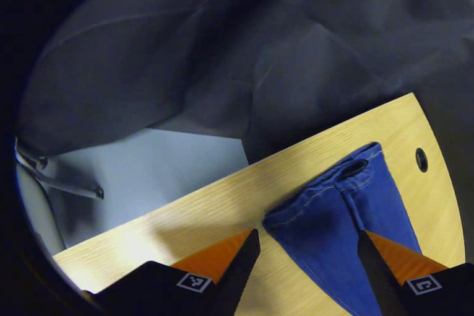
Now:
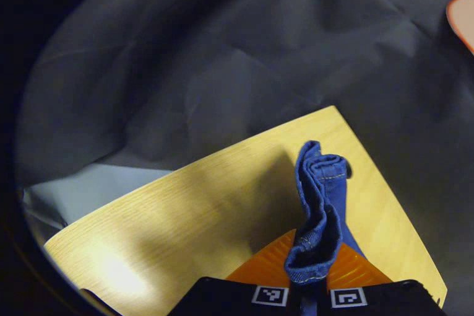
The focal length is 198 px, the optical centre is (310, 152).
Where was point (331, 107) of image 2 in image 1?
[411, 94]
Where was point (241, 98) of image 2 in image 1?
[318, 74]
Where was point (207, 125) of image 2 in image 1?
[277, 98]
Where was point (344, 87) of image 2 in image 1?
[427, 75]
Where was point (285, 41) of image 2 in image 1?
[371, 20]
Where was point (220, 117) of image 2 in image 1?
[292, 91]
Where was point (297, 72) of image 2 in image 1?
[381, 54]
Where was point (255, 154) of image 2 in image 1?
[350, 140]
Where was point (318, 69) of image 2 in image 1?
[403, 53]
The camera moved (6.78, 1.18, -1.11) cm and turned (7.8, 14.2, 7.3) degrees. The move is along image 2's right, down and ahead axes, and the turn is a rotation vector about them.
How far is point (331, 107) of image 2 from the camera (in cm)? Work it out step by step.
Match in image 1: (411, 94)
Lens distortion: too large to triangulate
Depth ~ 55.1 cm
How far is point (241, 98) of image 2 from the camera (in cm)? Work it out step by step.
Match in image 1: (318, 74)
Lens distortion: too large to triangulate
Depth ~ 53.7 cm
